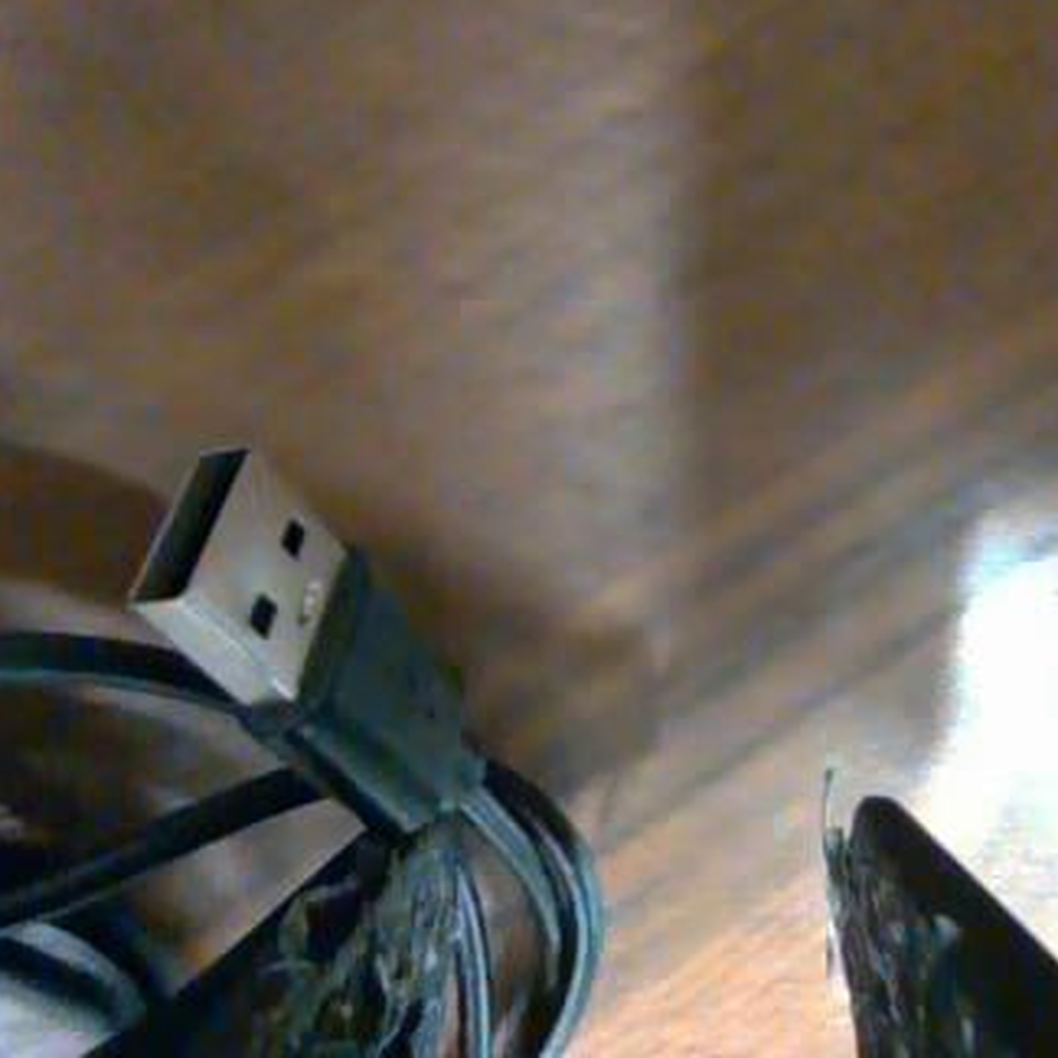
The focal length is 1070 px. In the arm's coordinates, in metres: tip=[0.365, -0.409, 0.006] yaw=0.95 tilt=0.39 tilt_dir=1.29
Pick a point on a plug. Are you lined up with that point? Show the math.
Plug: at (266, 599)
Spot straight below the gripper: (621, 776)
Gap right in the image ≈ -0.030 m
Gap up in the image ≈ 0.030 m
Image right, in the arm's axes = (cos(yaw), sin(yaw)) = (cos(0.95), sin(0.95)) = (0.582, 0.813)
Image up, in the arm's axes = (-sin(yaw), cos(yaw)) = (-0.813, 0.582)
Move = gap right * image right + gap up * image up = -0.030 * (0.582, 0.813) + 0.030 * (-0.813, 0.582) = (-0.042, -0.007) m
Goal = tip + move = (0.365, -0.409) + (-0.042, -0.007) = (0.323, -0.416) m
Distance to move = sqrt((-0.042)^2 + (-0.007)^2) = 0.043 m
Lined up (within 0.02 m)? 0.043 >= 0.02, so no
